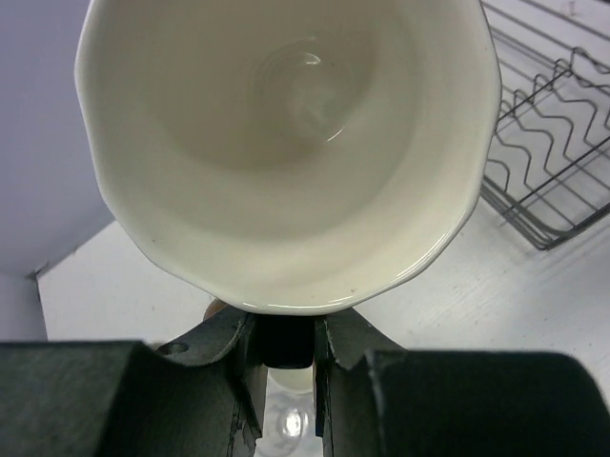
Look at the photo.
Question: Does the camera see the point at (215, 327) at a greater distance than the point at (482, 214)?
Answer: no

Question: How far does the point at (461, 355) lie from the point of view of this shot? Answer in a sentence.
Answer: The depth is 34 millimetres.

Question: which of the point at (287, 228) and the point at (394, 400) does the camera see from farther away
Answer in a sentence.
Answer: The point at (287, 228) is farther.

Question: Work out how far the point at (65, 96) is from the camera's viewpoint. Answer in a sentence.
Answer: I'd estimate 546 millimetres.

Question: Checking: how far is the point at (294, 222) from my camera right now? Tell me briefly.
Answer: About 108 millimetres.

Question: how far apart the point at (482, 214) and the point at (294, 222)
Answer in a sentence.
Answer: The distance is about 444 millimetres.

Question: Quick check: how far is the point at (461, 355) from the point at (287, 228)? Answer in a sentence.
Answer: My estimate is 76 millimetres.

